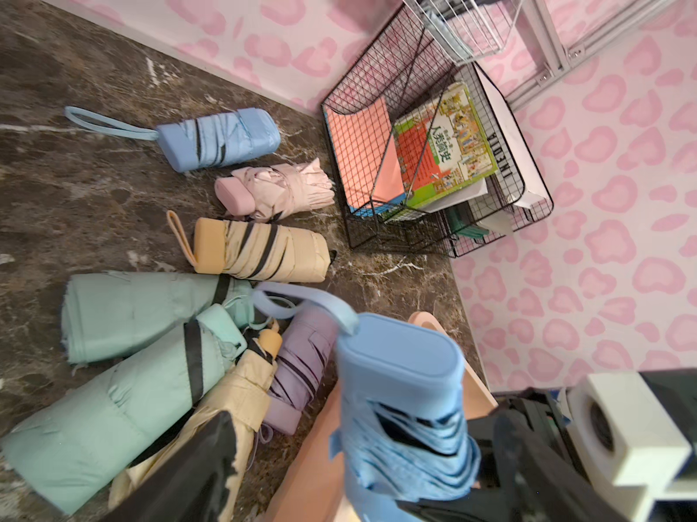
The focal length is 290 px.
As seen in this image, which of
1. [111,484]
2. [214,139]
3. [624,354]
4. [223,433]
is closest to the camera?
[223,433]

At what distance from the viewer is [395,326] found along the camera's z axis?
0.117 m

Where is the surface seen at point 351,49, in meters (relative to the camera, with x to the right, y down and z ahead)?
(0.007, -0.342, 0.504)

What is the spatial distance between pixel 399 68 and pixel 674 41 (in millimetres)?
530

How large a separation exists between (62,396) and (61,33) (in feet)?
1.193

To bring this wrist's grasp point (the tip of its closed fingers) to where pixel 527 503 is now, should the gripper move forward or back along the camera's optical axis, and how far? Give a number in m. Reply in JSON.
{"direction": "back", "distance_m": 0.020}

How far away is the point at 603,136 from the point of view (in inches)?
23.81

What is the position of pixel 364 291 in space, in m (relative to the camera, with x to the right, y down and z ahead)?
(0.028, 0.050, 0.507)

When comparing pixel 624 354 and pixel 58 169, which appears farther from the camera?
pixel 624 354

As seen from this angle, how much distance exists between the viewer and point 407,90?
597 mm

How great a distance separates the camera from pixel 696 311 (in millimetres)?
515

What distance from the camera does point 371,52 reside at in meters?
0.508

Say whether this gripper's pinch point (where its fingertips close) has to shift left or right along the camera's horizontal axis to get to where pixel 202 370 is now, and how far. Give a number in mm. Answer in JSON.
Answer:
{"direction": "left", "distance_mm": 133}

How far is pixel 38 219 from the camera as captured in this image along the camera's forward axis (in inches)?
10.90

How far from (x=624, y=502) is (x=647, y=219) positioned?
0.692 meters

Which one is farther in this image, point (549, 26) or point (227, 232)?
point (549, 26)

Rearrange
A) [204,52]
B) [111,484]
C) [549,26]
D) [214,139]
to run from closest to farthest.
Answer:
1. [111,484]
2. [214,139]
3. [204,52]
4. [549,26]

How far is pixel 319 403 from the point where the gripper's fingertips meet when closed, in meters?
0.322

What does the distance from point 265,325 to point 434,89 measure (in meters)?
0.546

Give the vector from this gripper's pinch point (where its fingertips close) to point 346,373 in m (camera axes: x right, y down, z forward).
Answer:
(-0.006, -0.009, 0.018)

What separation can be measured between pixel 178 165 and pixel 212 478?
1.169ft

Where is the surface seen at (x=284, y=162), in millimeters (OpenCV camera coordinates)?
(-105, -153, 491)

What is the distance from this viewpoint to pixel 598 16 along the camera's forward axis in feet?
1.820

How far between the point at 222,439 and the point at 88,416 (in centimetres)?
20.9

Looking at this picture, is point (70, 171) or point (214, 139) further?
point (214, 139)

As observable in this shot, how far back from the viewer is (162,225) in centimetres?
34.0

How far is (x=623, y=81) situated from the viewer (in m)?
0.579
